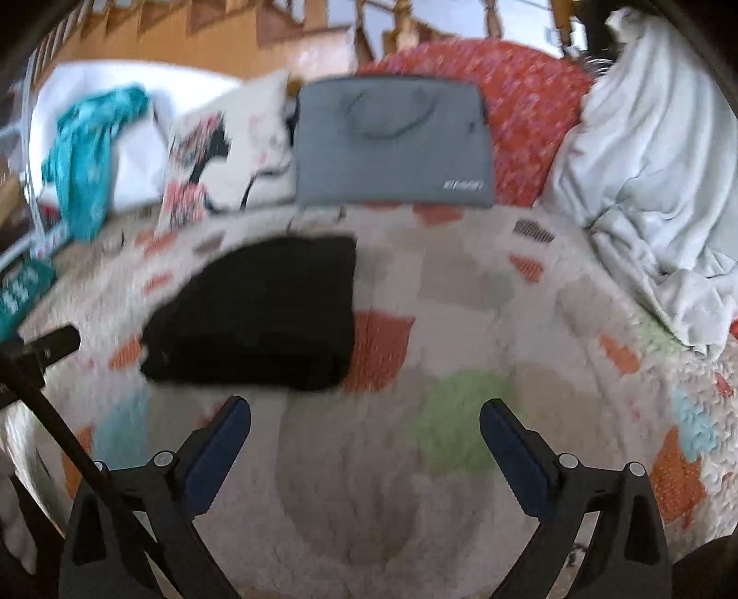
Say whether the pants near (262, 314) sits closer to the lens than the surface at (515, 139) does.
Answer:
yes
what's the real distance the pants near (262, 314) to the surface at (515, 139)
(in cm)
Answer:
about 61.0 centimetres
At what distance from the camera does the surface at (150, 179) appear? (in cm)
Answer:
about 54.7 centimetres
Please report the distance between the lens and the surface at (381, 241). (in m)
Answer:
about 0.370 metres
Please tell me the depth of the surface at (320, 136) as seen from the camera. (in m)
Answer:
about 0.454 metres
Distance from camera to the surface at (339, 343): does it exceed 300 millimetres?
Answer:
no
